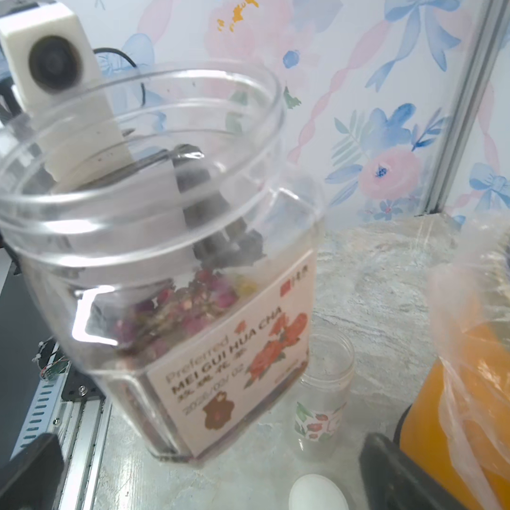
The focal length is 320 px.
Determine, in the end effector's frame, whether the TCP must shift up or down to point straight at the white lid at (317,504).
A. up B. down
B
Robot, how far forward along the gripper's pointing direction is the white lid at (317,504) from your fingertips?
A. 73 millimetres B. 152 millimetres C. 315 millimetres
B
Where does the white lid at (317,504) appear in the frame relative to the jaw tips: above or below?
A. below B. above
A
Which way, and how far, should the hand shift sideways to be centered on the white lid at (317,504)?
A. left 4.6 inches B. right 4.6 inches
B
